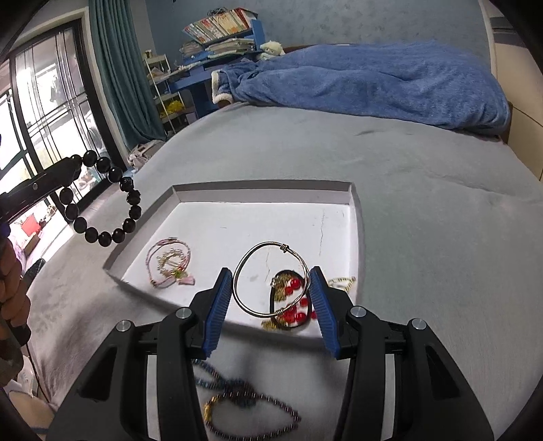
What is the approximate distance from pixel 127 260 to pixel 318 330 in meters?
0.265

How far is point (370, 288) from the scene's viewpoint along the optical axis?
176 millimetres

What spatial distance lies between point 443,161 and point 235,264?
0.476 metres

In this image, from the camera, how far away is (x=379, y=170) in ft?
1.074

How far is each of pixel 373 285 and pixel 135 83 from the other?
2291mm

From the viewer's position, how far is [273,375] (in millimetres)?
134

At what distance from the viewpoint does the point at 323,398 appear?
0.368 ft

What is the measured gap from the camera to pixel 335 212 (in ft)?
0.841

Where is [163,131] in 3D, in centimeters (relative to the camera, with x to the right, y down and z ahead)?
(-109.9, -94.7, 180.9)

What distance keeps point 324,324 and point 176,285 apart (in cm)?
19.1

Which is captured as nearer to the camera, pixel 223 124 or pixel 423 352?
pixel 423 352

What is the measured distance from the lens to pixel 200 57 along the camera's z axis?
1298 mm

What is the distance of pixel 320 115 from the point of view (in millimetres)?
654

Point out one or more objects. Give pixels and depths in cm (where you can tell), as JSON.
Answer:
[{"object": "tray", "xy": [265, 193], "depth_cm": 29.2}, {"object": "silver bangle", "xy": [272, 280]}]

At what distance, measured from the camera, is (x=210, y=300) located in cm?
8.7

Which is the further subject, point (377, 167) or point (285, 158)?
point (285, 158)

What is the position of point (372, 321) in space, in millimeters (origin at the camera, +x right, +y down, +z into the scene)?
(40, 38, 67)

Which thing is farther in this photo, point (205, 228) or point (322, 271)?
point (205, 228)
